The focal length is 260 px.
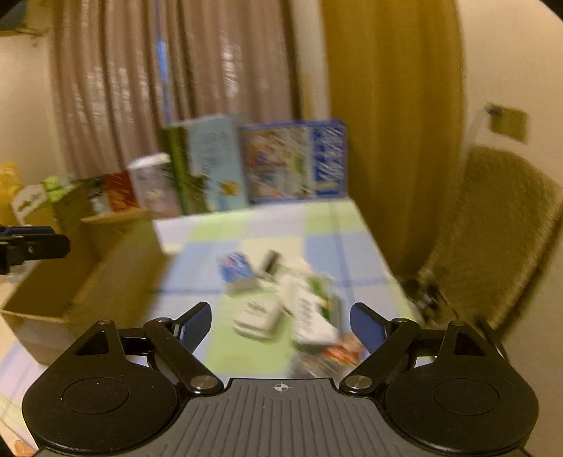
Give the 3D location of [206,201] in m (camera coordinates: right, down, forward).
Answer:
(-0.214, -0.122, 0.736)

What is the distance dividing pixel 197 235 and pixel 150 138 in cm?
126.2

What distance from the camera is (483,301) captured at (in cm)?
60.4

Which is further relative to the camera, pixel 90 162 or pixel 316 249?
pixel 90 162

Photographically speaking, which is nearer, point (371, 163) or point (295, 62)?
point (371, 163)

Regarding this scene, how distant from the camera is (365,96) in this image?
0.679 metres

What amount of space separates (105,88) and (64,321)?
178.7 cm

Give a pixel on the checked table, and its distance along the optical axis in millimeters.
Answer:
(317, 225), 639 millimeters

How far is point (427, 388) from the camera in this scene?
0.049m

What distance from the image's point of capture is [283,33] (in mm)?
1167

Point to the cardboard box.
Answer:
(88,281)

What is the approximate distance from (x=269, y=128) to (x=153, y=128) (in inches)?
47.49

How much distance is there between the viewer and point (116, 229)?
0.529 m

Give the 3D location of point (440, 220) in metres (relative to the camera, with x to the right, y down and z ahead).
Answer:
(0.640, -0.091, 0.912)

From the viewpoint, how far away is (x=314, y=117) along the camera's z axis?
1.011 m

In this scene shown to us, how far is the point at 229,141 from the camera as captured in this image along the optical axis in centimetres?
64.3

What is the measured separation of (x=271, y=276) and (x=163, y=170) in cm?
45.1

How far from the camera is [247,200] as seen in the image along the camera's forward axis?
742 millimetres

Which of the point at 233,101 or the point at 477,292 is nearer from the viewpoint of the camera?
the point at 477,292
